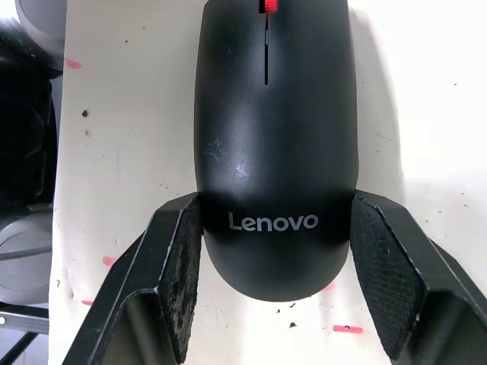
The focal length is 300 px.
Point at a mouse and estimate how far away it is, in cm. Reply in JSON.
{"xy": [276, 153], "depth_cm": 8.4}
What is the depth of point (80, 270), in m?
0.136
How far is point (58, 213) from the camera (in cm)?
13.8
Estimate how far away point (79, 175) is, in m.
0.137
